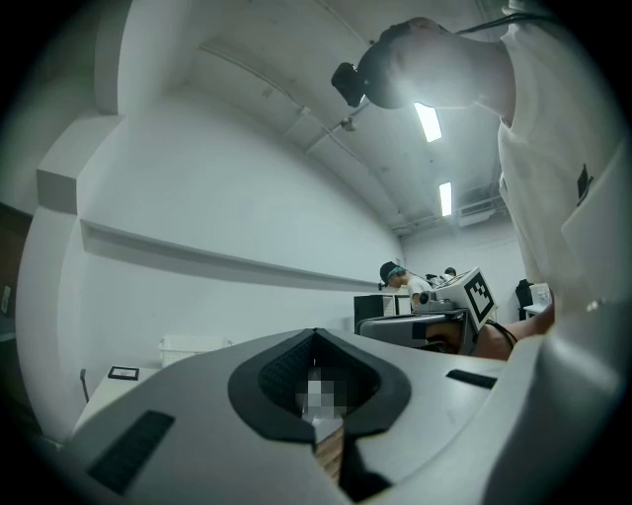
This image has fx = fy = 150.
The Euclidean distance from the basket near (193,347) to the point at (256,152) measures 1.66 meters.
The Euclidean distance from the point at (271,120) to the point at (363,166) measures 1.43 meters.
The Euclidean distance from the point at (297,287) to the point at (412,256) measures 4.15 meters.
